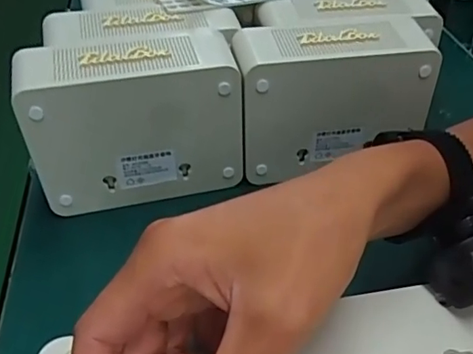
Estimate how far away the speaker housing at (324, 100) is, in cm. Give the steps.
Edge pixels: (234, 55), (441, 55)
Physical size ≈ 15.9 cm
Size in pixels = 441 - 234 = 207 px
Focal length ≈ 520 px
Depth = focal length × physical size / size in pixels = 520 × 15.9 / 207 = 39.9 cm
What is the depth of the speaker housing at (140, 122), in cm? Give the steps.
Edge pixels: (13, 112), (242, 112)
Physical size ≈ 16.1 cm
Size in pixels = 242 - 13 = 229 px
Depth = focal length × physical size / size in pixels = 520 × 16.1 / 229 = 36.6 cm
